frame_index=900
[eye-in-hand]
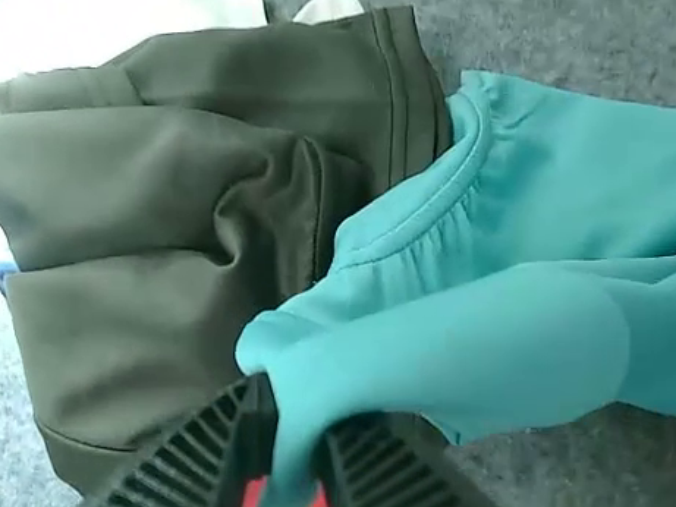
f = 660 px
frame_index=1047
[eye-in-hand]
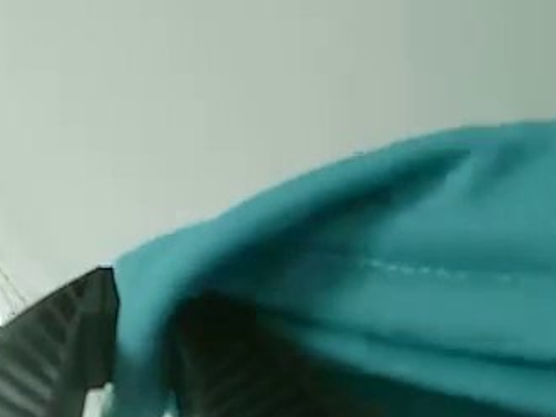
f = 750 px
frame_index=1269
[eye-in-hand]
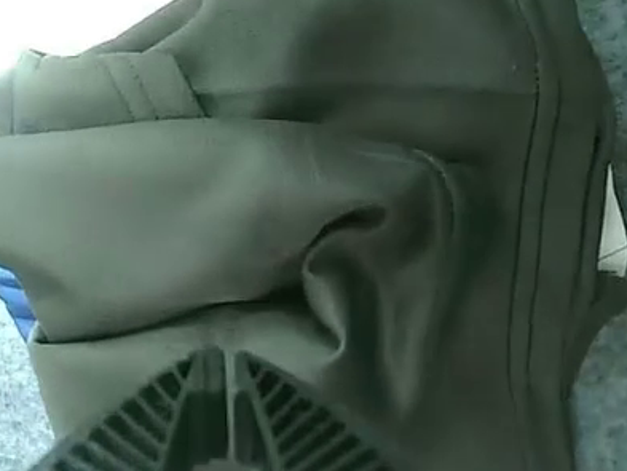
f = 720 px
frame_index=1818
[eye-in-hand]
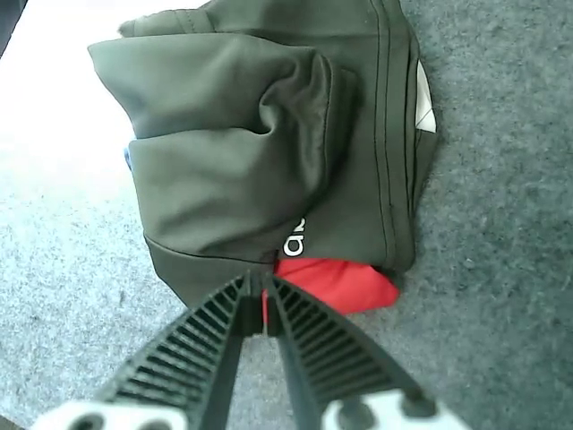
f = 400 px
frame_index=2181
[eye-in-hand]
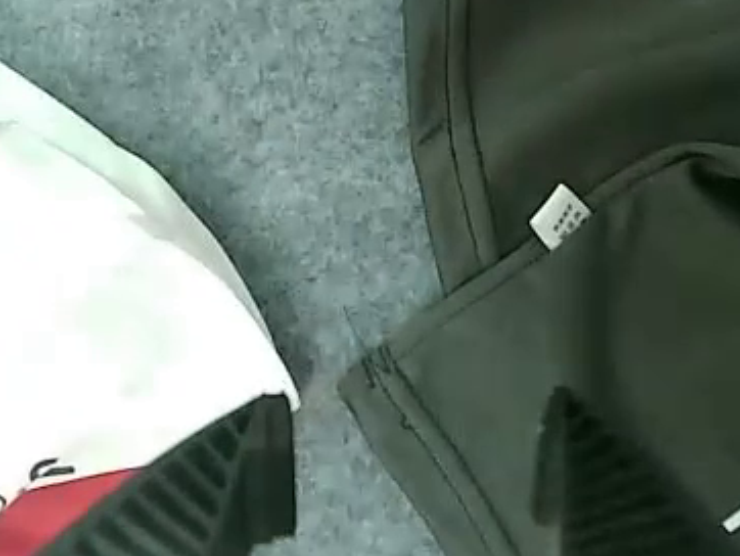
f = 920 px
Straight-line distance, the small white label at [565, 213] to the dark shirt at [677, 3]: 7 cm.
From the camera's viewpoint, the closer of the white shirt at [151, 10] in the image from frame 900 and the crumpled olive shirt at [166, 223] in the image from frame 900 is the crumpled olive shirt.
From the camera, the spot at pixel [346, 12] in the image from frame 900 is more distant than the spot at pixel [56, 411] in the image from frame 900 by 7 cm.
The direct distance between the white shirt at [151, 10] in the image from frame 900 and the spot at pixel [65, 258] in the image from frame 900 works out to 16 cm.
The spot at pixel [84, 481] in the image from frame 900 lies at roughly 26 cm from the camera.
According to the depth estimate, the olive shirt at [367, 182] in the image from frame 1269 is 18 cm from the camera.
